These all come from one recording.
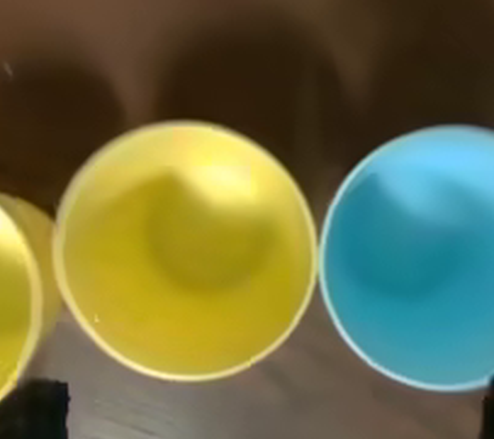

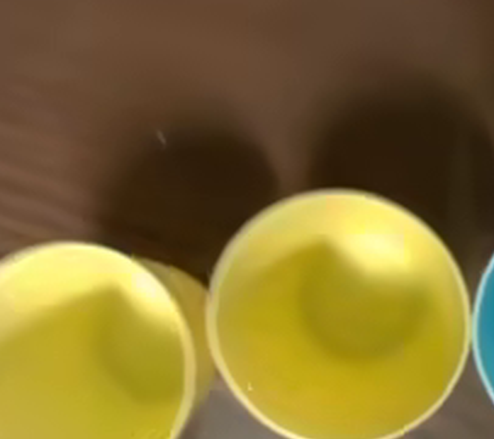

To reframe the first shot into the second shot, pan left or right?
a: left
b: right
a: left
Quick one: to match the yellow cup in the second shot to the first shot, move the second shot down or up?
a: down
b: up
b: up
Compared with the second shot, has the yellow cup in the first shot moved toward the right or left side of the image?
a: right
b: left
b: left
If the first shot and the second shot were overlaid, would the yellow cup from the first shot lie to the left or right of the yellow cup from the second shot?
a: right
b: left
b: left
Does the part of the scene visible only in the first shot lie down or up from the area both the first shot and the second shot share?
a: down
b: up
a: down
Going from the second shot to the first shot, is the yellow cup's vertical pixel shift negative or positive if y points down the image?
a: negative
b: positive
a: negative
